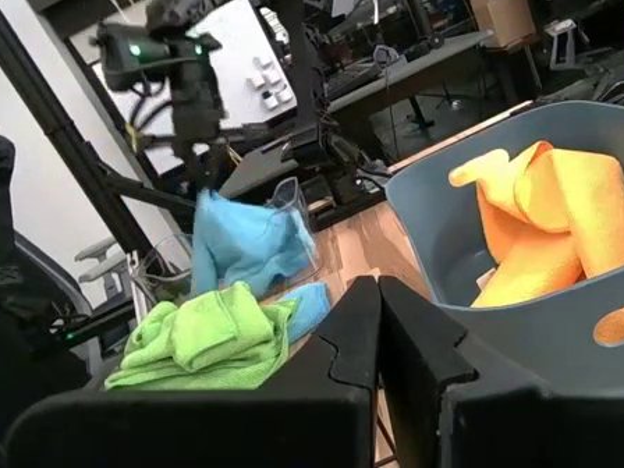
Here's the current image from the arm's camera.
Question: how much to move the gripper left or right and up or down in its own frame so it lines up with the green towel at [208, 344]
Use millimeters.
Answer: 139mm left and 214mm down

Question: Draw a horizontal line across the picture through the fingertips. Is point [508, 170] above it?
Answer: yes

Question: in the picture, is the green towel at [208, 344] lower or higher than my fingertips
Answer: lower

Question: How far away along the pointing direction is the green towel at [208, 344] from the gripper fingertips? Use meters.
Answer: 0.272m

